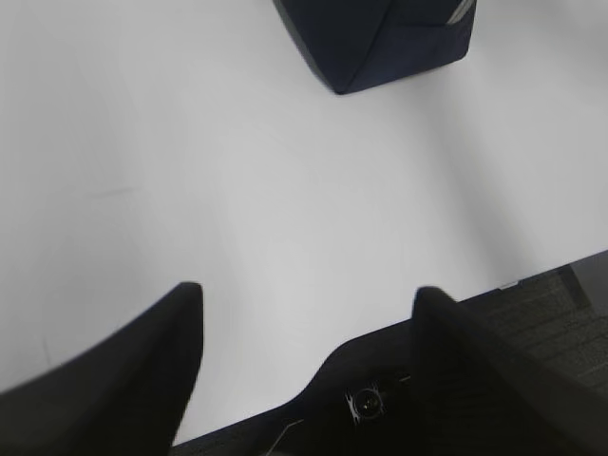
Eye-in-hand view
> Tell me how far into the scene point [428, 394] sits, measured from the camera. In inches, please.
4.2 inches
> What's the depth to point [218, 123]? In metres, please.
0.417 metres
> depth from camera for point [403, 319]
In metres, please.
0.377 metres
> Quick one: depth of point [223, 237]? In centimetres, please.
38.1 centimetres
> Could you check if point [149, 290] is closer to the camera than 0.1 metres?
no
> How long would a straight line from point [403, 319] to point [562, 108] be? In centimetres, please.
28.1 centimetres
